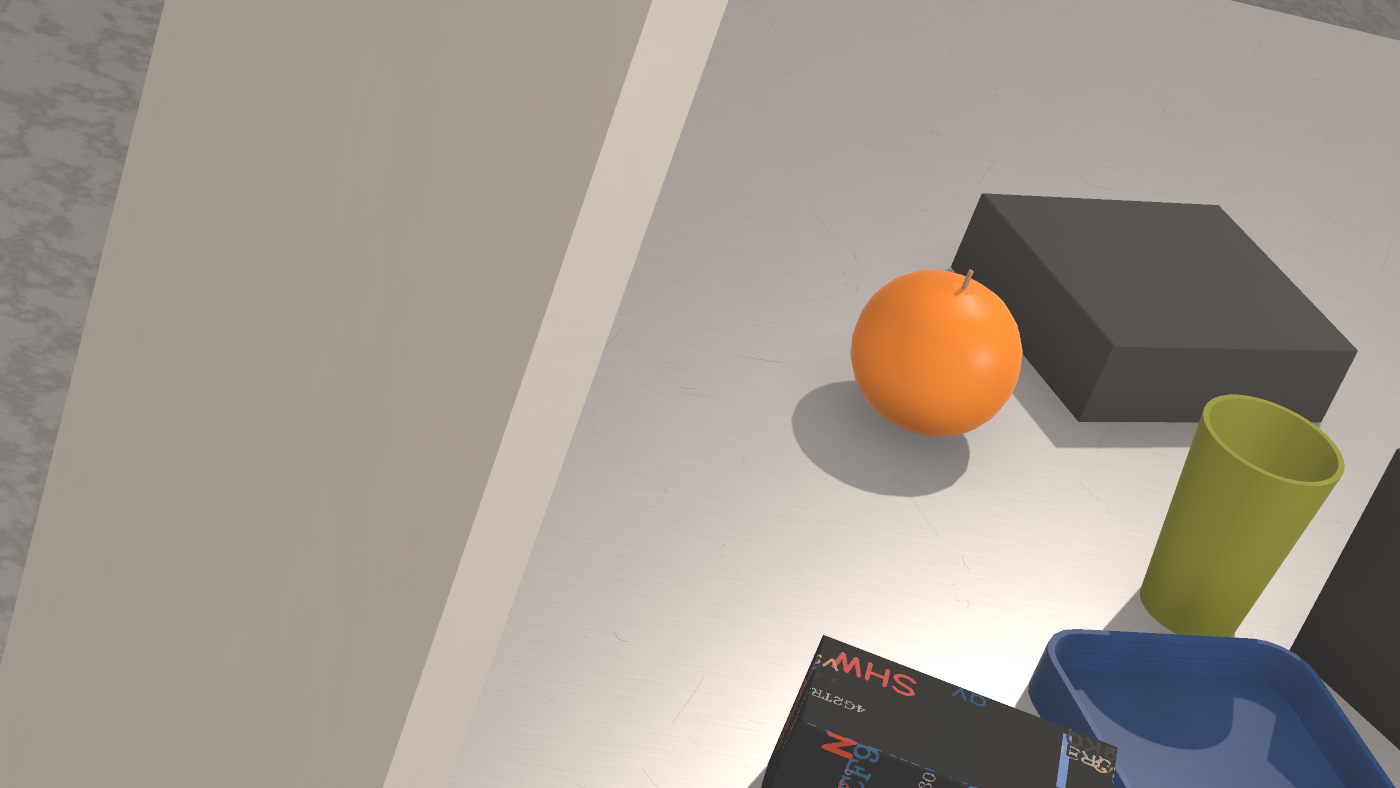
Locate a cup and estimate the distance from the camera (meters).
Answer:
[1236, 513], 1.357 meters

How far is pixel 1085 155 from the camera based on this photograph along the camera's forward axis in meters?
1.815

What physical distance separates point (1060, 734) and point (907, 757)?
77 mm

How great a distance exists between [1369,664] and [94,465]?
0.875 metres

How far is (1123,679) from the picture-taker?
4.431 ft

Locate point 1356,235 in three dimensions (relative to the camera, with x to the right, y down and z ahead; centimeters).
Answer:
(40.4, -9.7, 184.3)

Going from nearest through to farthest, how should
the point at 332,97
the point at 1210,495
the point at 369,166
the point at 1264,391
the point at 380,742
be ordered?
the point at 380,742 < the point at 369,166 < the point at 332,97 < the point at 1210,495 < the point at 1264,391

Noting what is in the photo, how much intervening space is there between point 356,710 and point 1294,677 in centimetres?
53.5

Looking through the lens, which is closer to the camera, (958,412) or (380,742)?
(380,742)

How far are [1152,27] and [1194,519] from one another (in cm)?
72.0

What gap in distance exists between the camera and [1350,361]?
5.252ft

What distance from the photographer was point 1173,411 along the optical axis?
1565 mm

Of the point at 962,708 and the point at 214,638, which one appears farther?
the point at 214,638

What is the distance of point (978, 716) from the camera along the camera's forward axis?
1.173m

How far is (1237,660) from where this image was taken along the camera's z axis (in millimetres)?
1374

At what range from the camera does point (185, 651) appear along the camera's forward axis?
1.397m

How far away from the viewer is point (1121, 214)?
1.644 metres

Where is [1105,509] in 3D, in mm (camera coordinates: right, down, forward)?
(200, 57, 1476)
